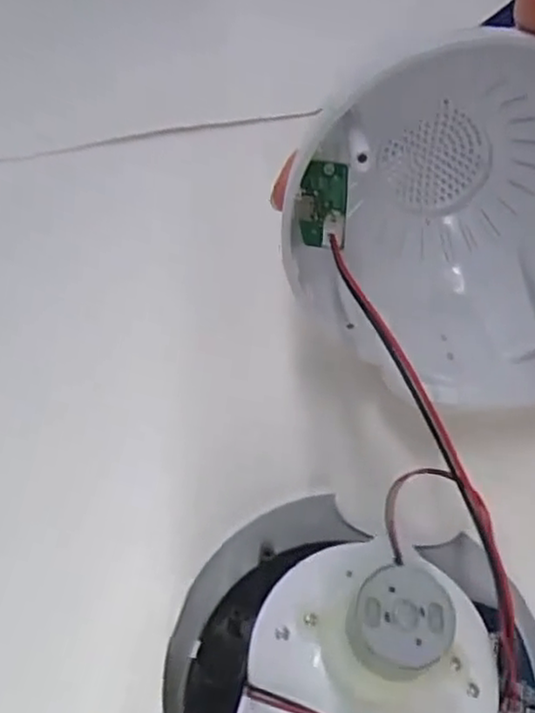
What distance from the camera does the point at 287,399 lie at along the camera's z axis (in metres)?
0.273

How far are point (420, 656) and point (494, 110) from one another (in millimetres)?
169

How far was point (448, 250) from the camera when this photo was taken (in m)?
0.252

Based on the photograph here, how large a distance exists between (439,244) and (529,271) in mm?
34

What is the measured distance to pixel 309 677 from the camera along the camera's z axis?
0.170m

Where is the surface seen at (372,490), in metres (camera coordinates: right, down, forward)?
(0.039, 0.049, 0.253)

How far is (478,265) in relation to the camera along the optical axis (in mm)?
249

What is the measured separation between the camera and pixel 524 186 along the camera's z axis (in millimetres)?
239

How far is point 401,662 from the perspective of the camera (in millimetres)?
153

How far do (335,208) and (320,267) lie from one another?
0.021 metres

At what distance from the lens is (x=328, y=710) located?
16.6cm

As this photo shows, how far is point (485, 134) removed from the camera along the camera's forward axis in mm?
232

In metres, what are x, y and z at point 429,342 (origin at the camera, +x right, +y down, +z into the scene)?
(0.056, -0.005, 0.235)

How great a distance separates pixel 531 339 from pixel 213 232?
142mm

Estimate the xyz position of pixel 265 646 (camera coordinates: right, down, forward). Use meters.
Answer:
(0.000, 0.073, 0.175)

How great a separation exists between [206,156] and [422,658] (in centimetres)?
23.2

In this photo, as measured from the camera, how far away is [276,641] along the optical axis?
6.93 inches
